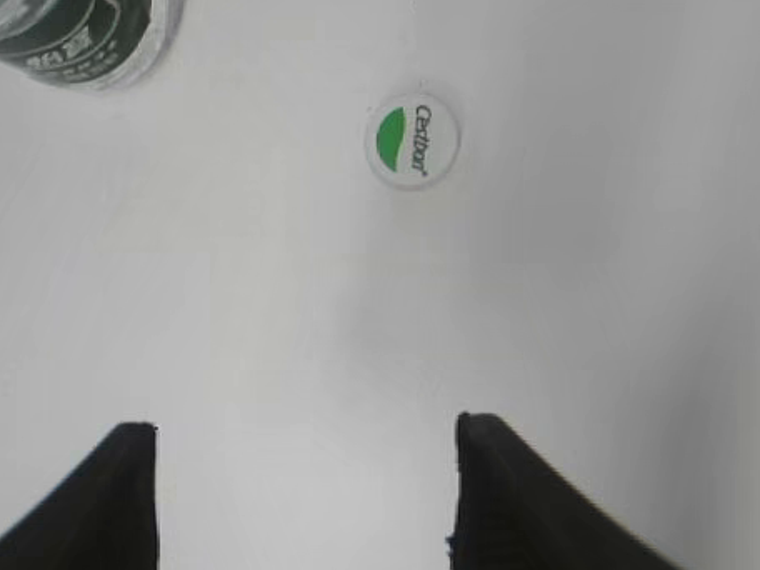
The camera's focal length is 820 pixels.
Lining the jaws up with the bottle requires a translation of 6.0 cm left and 5.4 cm up.
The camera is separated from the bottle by 23.0 cm.
